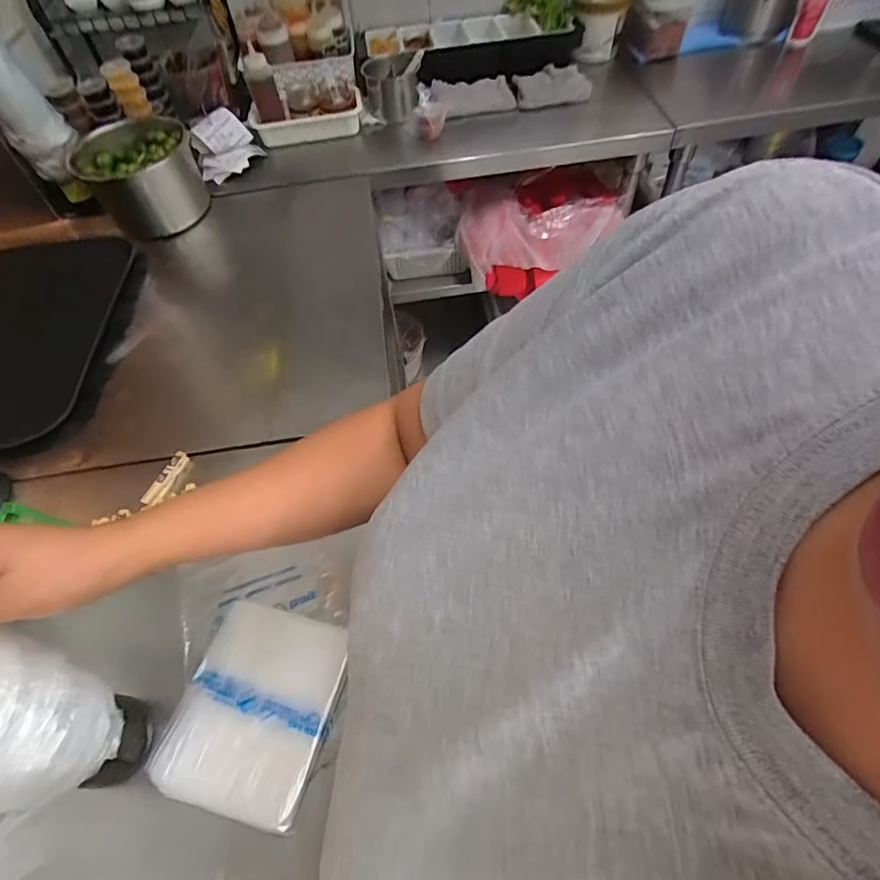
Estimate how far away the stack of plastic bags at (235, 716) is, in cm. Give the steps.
Opposite edges: (284, 610), (213, 813)
Physical span ≈ 19.5 cm
Span in the image = sqrt((284 - 213)^2 + (813 - 610)^2) = 215 px
Focal length ≈ 510 px
Distance from the camera = focal length * physical span / span in the image = 510 * 19.5 / 215 = 46.3 cm
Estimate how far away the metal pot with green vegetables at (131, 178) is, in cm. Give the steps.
Opposite edges: (120, 120), (158, 239)
Physical span ≈ 22.6 cm
Span in the image = sqrt((158 - 120)^2 + (239 - 120)^2) = 125 px
Distance from the camera = focal length * physical span / span in the image = 510 * 22.6 / 125 = 92.2 cm
